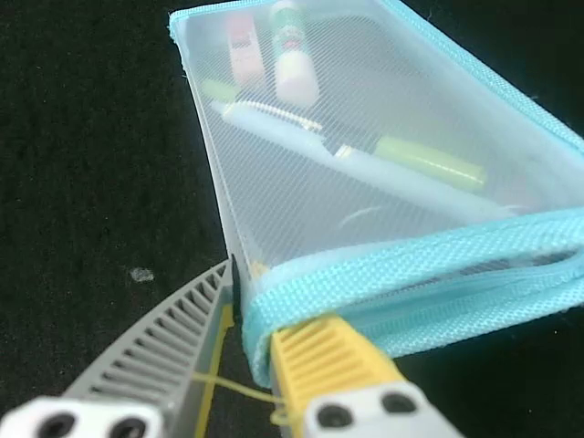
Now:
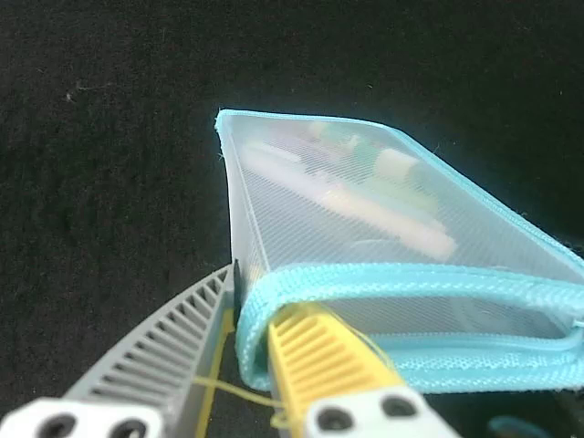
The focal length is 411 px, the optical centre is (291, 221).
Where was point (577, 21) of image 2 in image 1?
out of view
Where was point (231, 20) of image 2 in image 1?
out of view
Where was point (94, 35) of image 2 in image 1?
out of view
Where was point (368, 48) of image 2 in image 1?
out of view
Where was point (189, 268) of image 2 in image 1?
[91, 261]
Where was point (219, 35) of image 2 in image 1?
out of view
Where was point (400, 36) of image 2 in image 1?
out of view
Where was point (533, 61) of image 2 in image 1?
out of view
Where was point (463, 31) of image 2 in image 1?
out of view
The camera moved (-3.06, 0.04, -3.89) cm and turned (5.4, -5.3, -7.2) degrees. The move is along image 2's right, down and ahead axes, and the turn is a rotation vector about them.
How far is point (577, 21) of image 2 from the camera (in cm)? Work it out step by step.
Match in image 1: out of view, so can't triangulate
Depth: about 35.3 cm
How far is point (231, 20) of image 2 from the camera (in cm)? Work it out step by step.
Match in image 1: out of view, so can't triangulate
Depth: about 41.5 cm
